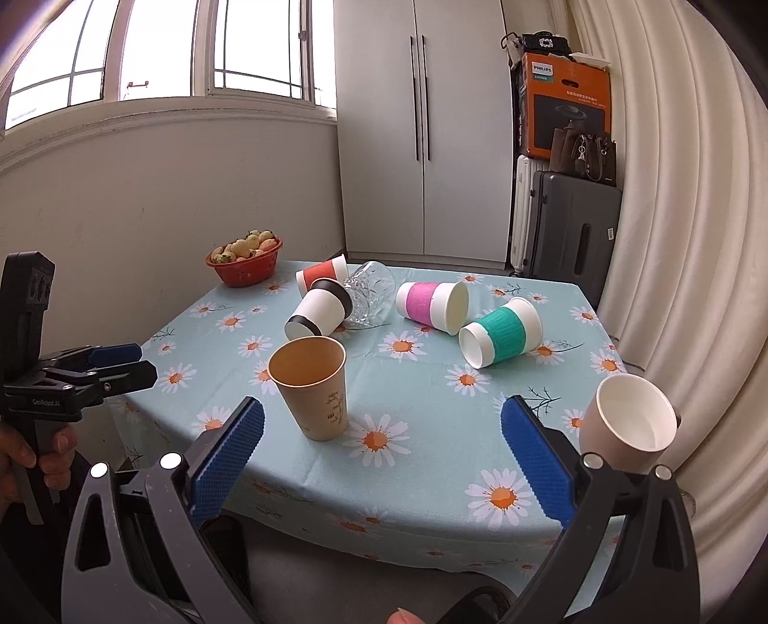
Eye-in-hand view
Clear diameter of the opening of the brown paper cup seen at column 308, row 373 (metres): 0.064
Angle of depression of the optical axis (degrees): 31
